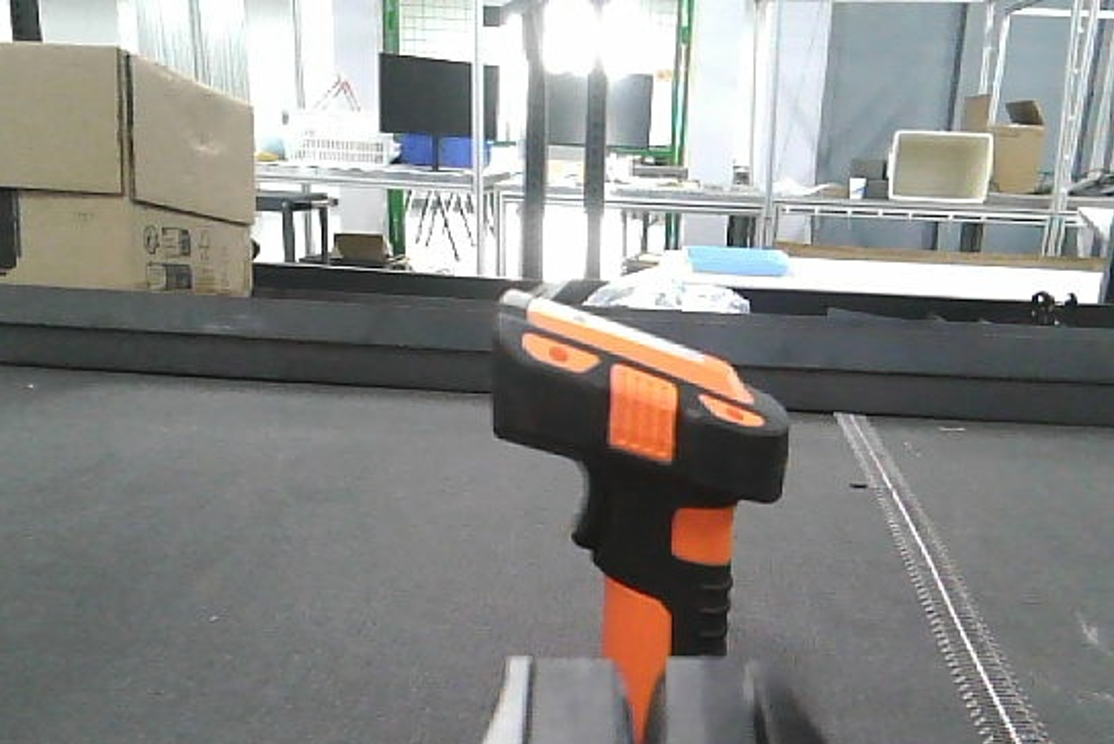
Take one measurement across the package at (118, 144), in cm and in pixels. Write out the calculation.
Real size ≈ 21.7 cm
Edges: (112, 288), (122, 51)
Apparent size = sqrt((122 - 112)^2 + (288 - 51)^2) = 237 px
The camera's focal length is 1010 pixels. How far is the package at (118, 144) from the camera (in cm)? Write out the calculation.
Depth = focal length * real size / apparent size = 1010 * 21.7 / 237 = 92.5 cm
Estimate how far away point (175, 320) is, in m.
0.956
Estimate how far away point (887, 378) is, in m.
0.936
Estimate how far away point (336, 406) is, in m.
0.890
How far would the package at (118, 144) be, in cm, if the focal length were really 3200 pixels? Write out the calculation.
Depth = focal length * real size / apparent size = 3200 * 21.7 / 237 = 293.0 cm
